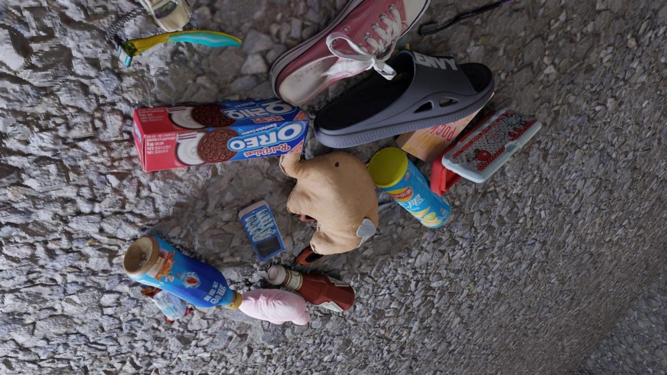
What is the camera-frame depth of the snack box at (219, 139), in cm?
59.4
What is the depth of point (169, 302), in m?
0.743
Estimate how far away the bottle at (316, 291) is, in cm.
89.8
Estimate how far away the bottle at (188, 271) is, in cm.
72.3
